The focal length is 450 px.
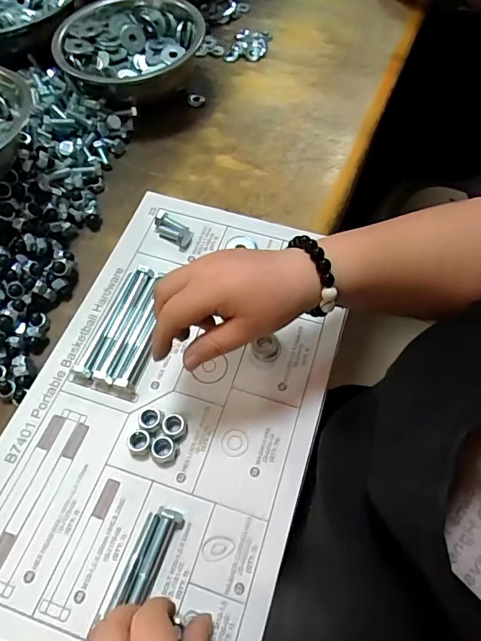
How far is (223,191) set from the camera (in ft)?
1.651

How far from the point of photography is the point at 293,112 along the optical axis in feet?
1.890

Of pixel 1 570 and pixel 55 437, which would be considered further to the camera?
pixel 55 437

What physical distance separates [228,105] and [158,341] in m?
0.395

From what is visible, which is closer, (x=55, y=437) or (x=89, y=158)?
(x=55, y=437)

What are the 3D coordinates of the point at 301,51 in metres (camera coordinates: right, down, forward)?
(0.086, -0.375, 0.632)

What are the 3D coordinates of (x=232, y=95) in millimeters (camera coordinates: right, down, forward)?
(-11, -288, 581)

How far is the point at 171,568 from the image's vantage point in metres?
0.304

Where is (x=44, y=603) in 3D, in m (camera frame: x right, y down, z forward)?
(-0.126, 0.182, 0.291)

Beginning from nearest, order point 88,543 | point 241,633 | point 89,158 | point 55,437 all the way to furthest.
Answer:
point 241,633 < point 88,543 < point 55,437 < point 89,158

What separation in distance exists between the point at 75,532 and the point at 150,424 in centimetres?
8.8

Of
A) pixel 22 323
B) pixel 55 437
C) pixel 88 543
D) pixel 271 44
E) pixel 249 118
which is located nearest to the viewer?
pixel 88 543

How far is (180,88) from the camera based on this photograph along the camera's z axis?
0.566 m

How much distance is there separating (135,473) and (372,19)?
29.16 inches

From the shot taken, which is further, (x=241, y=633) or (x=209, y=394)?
(x=209, y=394)

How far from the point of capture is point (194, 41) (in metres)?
0.538

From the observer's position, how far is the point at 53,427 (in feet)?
1.155

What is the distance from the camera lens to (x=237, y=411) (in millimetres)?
359

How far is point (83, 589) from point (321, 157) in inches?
18.72

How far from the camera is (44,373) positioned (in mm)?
374

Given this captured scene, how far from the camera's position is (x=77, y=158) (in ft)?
1.592

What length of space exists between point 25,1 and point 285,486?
696 millimetres

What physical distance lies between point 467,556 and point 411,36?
729mm
